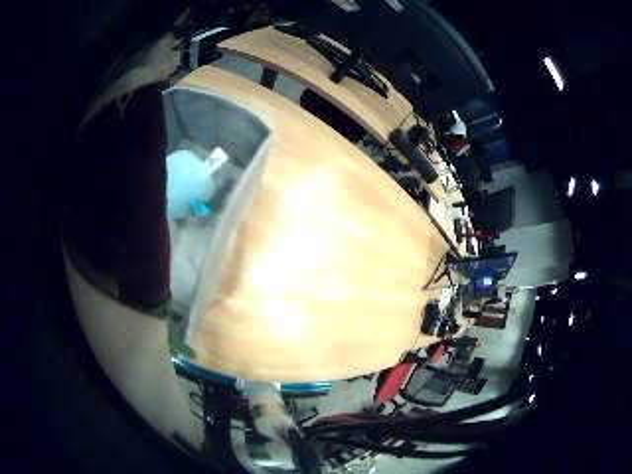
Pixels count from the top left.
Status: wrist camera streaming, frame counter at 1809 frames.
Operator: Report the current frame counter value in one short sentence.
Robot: The frame counter is at 1809 frames.
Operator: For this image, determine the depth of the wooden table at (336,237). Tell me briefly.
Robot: Estimated at 39.1 cm.
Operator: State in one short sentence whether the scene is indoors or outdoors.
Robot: The scene is indoors.
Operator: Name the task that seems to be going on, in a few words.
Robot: Possibly picking items from a bin
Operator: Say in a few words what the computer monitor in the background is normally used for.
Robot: Displaying computer output
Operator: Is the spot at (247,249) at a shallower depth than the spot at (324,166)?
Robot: yes
